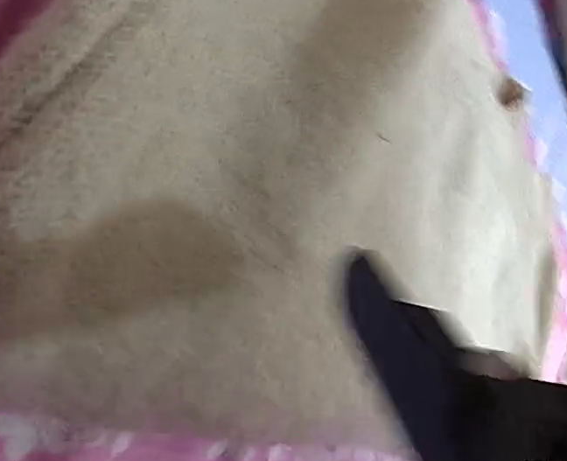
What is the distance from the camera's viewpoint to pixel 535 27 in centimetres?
51.4

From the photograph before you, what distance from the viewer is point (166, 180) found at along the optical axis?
140 millimetres

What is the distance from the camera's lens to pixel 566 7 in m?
0.539

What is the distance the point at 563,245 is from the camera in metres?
0.676

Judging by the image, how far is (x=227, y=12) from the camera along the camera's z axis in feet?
0.474

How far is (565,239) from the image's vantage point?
2.235 ft

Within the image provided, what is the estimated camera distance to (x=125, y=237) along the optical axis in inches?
5.20

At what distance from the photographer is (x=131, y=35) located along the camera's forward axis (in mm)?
119

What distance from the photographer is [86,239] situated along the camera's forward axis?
0.402 feet
